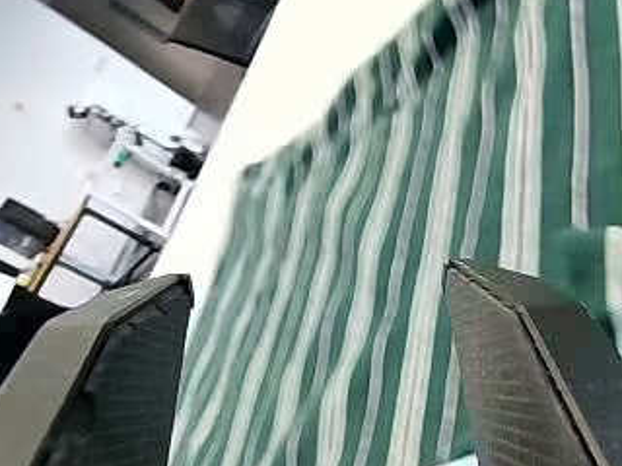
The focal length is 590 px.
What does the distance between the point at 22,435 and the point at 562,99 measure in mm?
203

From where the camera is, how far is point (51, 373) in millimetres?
65

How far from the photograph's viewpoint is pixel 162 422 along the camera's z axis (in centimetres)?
8.5

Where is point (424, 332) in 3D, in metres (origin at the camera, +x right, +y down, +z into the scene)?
(0.040, 0.035, 0.207)

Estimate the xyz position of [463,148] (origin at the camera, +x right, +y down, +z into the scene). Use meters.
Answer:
(0.064, -0.035, 0.250)

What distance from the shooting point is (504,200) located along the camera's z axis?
8.19 inches

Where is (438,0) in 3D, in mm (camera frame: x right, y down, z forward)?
(69, -126, 328)

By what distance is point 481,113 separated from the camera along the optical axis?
0.254 m

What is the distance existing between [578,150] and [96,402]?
0.561 ft

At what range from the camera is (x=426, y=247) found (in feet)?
0.772

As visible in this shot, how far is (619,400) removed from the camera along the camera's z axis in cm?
6.2

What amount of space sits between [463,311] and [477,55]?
0.216 m

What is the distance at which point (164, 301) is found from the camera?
0.290 feet

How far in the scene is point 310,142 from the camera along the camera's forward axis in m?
0.418

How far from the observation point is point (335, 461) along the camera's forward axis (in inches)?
8.24

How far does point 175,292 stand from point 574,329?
0.192ft

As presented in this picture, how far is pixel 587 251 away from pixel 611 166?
0.030 metres

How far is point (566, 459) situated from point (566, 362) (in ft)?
0.035
